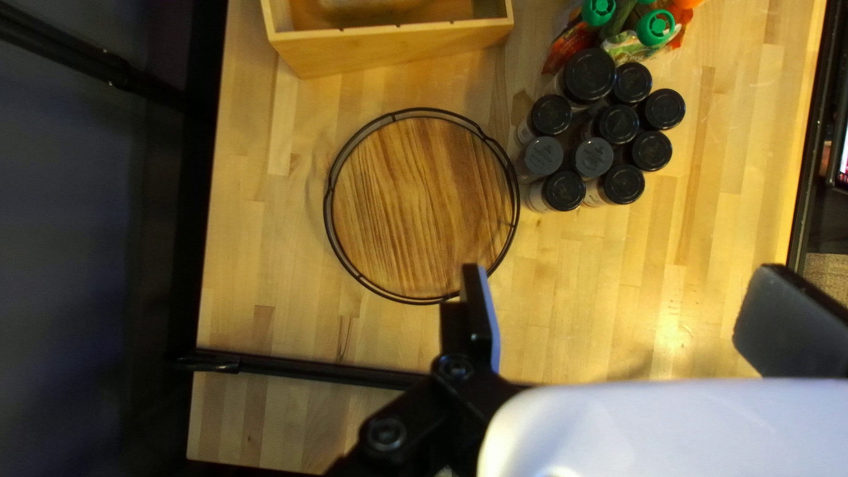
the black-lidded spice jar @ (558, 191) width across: 39 millimetres
